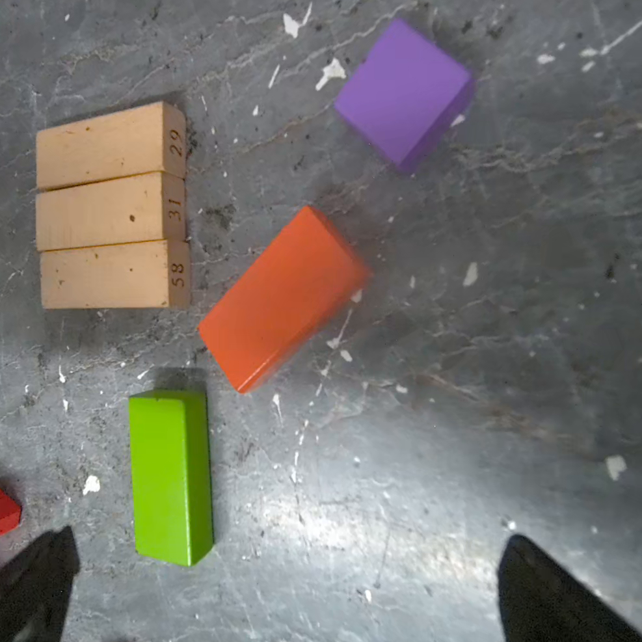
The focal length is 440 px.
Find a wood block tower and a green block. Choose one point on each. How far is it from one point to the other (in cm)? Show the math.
Wood block tower: pixel (110, 163), depth ~ 17.9 cm
Green block: pixel (166, 412), depth ~ 16.9 cm
Gap in the image plane ~ 9.7 cm
Depth gap = 17.9 - 16.9 = 1.0 cm
Total distance = sqrt(gap in the image plane**2 + depth gap**2) = sqrt(9.7**2 + 1.0**2) = 9.8 cm
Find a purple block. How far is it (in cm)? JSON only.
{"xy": [405, 93], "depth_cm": 12.6}
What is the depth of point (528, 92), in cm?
12.6
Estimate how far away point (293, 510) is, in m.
0.16
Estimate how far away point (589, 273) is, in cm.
12.1
